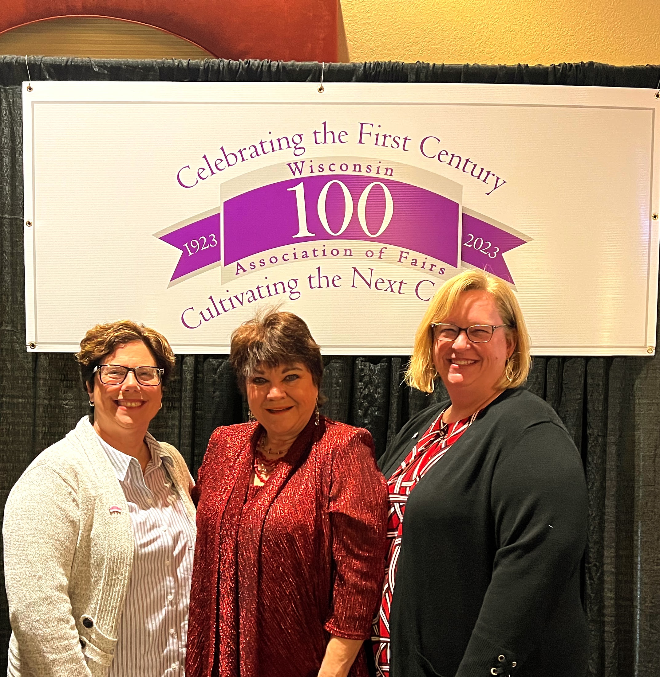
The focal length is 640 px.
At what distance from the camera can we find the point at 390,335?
218cm

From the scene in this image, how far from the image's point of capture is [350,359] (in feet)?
7.29

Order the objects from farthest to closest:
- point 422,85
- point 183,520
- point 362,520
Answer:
point 422,85 > point 183,520 > point 362,520

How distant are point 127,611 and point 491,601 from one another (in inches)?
32.9

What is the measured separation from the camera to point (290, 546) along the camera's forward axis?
140 centimetres

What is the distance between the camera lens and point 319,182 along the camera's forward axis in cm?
216

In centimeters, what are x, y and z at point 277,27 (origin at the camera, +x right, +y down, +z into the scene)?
(-18, -106, 220)

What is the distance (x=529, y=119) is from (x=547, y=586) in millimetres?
1541

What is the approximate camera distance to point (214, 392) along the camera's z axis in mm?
2205

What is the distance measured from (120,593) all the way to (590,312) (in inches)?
66.2

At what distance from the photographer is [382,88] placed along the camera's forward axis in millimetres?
2135

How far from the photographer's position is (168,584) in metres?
1.56

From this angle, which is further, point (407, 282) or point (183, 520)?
point (407, 282)

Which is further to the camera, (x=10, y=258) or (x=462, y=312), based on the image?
(x=10, y=258)

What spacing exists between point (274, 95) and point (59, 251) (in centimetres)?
89

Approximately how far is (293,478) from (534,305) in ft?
3.73

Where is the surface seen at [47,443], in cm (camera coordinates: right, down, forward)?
(-98, 37, 223)

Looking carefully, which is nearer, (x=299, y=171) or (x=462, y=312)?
(x=462, y=312)

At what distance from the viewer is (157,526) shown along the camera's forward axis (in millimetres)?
1579

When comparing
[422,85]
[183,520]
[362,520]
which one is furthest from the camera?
[422,85]

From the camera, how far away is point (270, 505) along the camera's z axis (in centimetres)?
144

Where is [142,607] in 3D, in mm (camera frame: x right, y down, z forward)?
(-441, 634, 1516)

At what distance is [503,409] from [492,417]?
29 mm
